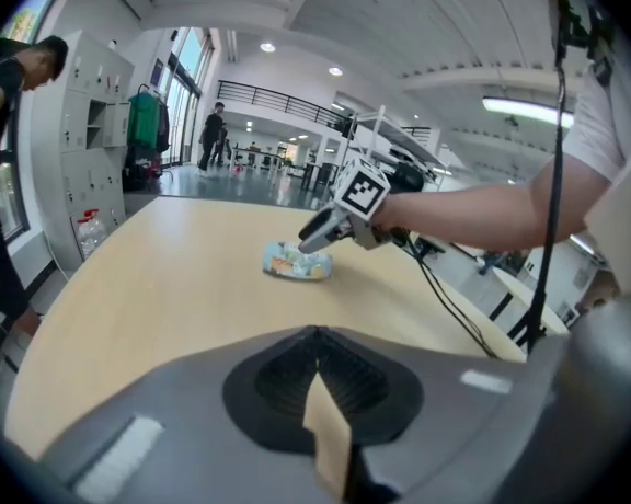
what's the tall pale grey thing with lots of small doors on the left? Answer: It's a bank of lockers.
camera to the can at (298, 263) distance pls
Measure in cm. Leave out the unit. Answer: 32.5
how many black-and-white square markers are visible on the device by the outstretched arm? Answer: Just one.
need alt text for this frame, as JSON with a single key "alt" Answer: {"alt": "Fisheye view of a wooden-topped table where an arm with a marker-tagged gripper reaches toward a small colourful item in a bright, open room."}
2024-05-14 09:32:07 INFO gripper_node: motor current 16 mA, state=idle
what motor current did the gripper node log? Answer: 16 mA
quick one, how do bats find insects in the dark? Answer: Most use echolocation, making high-pitched calls and listening for the echoes.
